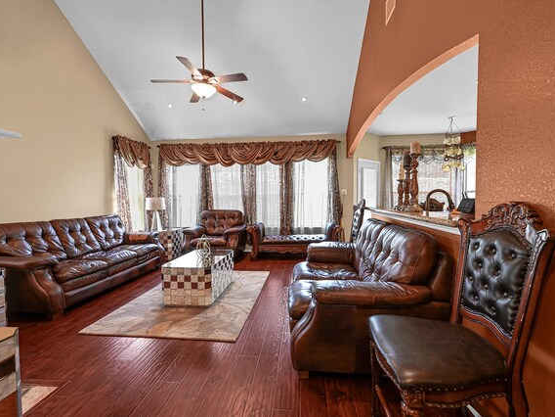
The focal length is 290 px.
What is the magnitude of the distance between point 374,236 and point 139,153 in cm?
488

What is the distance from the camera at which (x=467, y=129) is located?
617 cm

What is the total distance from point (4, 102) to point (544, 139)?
4.76 meters

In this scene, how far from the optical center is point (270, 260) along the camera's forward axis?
5.41 m

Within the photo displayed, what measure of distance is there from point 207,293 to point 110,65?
412 cm

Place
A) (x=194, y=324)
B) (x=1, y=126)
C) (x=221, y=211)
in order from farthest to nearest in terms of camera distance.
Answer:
(x=221, y=211) > (x=1, y=126) > (x=194, y=324)

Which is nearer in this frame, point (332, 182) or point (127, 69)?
point (127, 69)

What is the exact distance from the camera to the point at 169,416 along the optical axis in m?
1.61

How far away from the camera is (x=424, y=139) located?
6.68m

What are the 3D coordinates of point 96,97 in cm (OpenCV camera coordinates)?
(-295, -180, 472)

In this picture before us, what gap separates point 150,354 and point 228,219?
3.86 m

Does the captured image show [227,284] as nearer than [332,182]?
Yes

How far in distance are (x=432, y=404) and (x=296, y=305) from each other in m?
1.04

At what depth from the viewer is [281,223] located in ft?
20.5

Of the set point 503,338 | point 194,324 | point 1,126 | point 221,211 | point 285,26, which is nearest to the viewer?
point 503,338

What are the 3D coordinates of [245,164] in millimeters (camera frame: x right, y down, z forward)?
(-680, -933, 6227)

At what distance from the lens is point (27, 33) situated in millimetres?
3536

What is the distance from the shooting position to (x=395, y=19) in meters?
2.58

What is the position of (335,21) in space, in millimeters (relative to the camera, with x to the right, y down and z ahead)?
(752, -2418, 3750)

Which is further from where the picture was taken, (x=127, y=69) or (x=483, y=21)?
(x=127, y=69)

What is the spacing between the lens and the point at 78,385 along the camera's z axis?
1.87 m

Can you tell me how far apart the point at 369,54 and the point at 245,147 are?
10.4 feet

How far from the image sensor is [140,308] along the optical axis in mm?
3092
